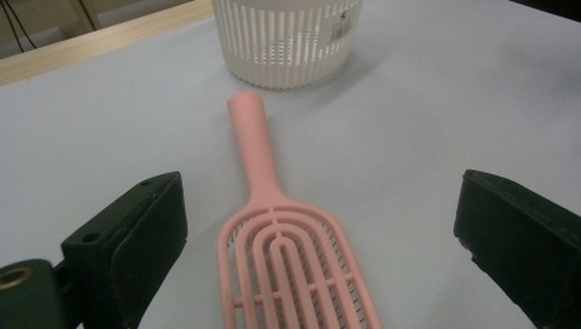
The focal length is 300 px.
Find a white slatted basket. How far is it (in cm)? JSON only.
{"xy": [285, 37], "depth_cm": 25.0}
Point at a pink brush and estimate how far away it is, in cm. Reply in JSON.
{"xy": [293, 285], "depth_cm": 15.4}
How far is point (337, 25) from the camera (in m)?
0.265
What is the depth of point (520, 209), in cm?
6.9
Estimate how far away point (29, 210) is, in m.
0.209
